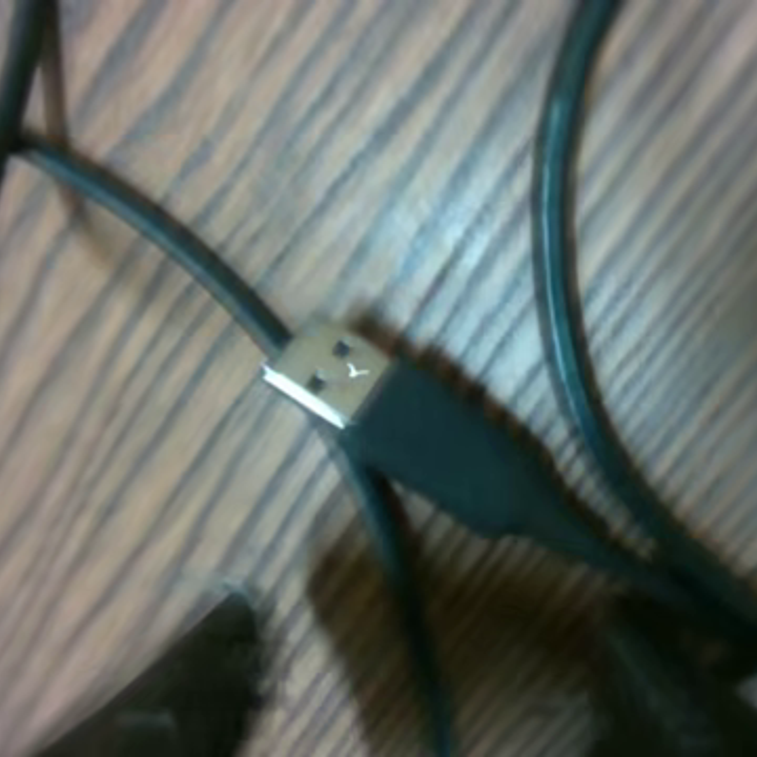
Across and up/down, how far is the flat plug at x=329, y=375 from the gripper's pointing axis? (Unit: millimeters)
The in-plane displacement from the gripper axis to the flat plug at x=329, y=375 amounts to 17 millimeters left and 28 millimeters up.
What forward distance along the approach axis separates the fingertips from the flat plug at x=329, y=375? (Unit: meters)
Roughly 0.022 meters ahead of the tips.
